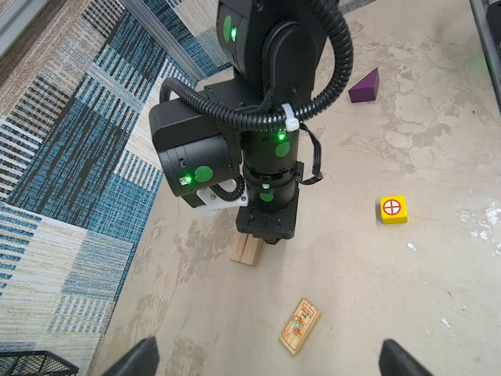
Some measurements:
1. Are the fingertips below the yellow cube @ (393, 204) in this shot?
yes
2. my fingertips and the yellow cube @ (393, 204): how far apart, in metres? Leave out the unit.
0.272
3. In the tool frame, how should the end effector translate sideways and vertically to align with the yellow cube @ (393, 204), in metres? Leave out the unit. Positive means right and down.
[0.166, 0.063]
